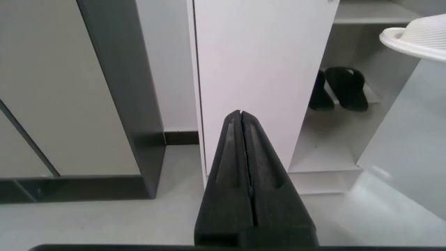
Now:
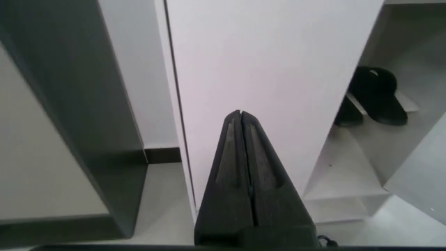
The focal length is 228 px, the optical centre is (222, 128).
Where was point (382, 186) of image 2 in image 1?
[355, 163]
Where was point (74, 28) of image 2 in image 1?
[125, 36]
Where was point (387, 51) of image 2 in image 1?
[362, 55]
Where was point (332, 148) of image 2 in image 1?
[319, 134]
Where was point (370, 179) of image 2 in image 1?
[347, 158]
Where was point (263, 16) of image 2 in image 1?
[256, 33]
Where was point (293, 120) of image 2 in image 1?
[279, 103]
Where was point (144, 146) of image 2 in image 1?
[164, 129]
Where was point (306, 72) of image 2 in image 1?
[286, 69]
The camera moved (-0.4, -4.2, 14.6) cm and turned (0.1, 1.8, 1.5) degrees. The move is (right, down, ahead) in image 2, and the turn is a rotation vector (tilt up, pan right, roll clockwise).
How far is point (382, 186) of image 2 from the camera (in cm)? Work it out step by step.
Same point in image 1: (355, 163)
Lens distortion: small
Corrected for the turn = (355, 163) rotated by (-0.1, -1.8, -1.5) degrees = (346, 159)
Parallax in x = 346 - 382 = -36 px
Pixels from centre = 346 - 222 = 124 px
Depth = (focal length * move right - pixels from centre * move ahead) / parallax = (228 * (-0.4) - 124 * 14.6) / (-36) = (-91.2 - 1810.4) / (-36) = -1901.6 / (-36) = 52.8 cm
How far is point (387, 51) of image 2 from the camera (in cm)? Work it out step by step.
Same point in image 1: (362, 55)
Lens distortion: small
Corrected for the turn = (362, 55) rotated by (-0.1, -1.8, -1.5) degrees = (350, 53)
Parallax in x = 350 - 387 = -37 px
Pixels from centre = 350 - 222 = 128 px
Depth = (focal length * move right - pixels from centre * move ahead) / parallax = (228 * (-0.4) - 128 * 14.6) / (-37) = (-91.2 - 1868.8) / (-37) = -1960 / (-37) = 53.0 cm
